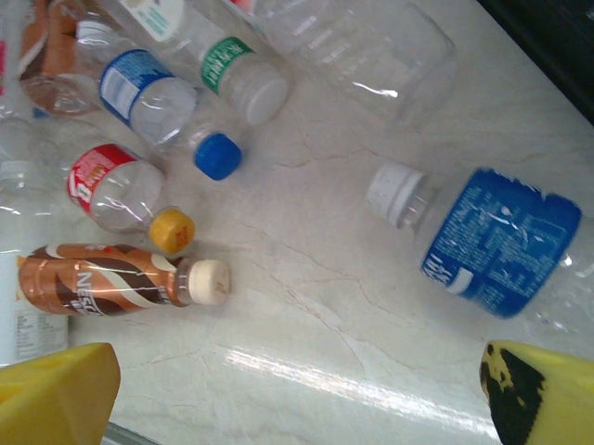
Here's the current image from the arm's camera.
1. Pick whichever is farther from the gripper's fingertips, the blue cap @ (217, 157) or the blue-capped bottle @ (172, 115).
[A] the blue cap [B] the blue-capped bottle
[B]
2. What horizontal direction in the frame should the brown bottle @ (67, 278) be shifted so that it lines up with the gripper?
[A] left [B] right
[B]
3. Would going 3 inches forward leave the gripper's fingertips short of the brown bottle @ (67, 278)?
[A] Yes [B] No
[A]
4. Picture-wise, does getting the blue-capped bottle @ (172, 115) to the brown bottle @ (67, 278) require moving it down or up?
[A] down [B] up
[A]
